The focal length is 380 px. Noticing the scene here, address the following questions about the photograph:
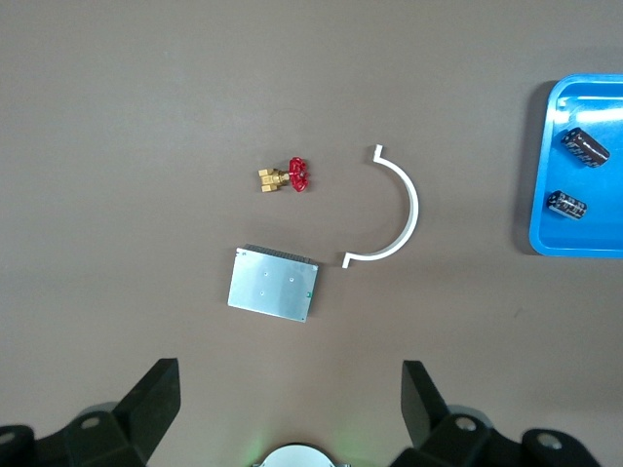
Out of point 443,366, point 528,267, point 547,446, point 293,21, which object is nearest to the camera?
point 547,446

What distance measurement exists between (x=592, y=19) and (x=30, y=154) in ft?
2.880

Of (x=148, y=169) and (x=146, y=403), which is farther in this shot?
(x=148, y=169)

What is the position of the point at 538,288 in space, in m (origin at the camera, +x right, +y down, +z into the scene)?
(0.375, 0.090, 0.615)

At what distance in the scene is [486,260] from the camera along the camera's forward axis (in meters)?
0.611

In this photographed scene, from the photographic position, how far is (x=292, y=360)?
2.168 feet

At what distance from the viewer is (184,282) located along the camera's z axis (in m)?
0.645

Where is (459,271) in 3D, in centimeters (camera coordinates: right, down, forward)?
(24.3, 6.3, 61.6)

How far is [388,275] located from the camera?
24.53 inches

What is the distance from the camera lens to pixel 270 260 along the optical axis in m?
0.592

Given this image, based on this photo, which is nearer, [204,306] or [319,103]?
[319,103]

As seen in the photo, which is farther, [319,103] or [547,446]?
[319,103]

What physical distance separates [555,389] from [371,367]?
12.68 inches

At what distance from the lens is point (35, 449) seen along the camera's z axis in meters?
0.100

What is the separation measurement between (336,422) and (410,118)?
21.28 inches

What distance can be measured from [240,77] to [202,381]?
0.523 meters

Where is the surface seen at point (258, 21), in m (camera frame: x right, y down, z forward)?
(-0.078, -0.313, 0.559)

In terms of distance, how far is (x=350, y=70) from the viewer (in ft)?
1.857

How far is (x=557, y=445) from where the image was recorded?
92 mm

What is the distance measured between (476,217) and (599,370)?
351 mm

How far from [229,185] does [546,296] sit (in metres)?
0.552

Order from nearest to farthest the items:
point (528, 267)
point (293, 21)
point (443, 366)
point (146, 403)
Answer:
1. point (146, 403)
2. point (293, 21)
3. point (528, 267)
4. point (443, 366)

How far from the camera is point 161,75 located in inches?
22.89
